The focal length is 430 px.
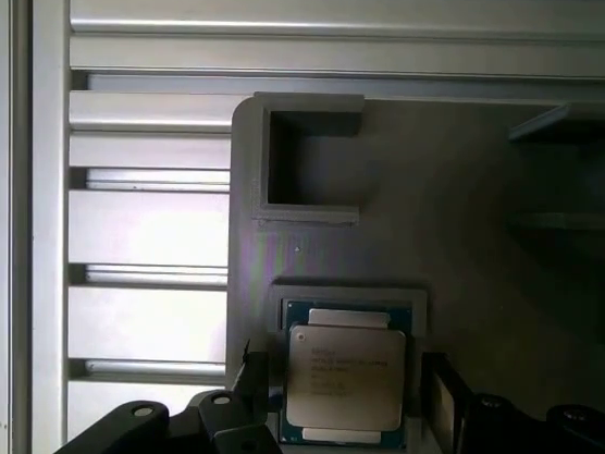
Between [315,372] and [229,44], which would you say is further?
[229,44]

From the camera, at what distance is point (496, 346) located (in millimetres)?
165

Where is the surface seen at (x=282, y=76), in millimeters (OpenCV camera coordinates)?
(-8, -60, 174)

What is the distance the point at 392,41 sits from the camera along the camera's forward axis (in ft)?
0.562

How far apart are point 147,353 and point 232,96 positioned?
11.1 cm

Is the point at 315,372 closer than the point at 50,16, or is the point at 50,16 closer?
the point at 315,372

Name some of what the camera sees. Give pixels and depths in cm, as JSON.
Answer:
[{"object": "grey fixture tray", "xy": [464, 218], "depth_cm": 16.4}, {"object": "cpu", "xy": [347, 372], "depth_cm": 15.3}]

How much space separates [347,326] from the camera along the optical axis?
154 millimetres

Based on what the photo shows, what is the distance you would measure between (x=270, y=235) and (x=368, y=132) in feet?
0.180

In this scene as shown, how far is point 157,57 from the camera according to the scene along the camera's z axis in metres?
0.175

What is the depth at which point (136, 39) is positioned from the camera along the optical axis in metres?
0.175

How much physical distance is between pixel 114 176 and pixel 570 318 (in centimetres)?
19.1

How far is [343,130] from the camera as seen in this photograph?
155 mm

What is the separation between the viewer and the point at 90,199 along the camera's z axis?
0.177m

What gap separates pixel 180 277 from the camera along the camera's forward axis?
0.178 meters

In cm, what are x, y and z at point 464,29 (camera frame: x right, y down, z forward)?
(6.5, -7.9, 17.0)

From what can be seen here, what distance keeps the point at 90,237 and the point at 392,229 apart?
122 millimetres
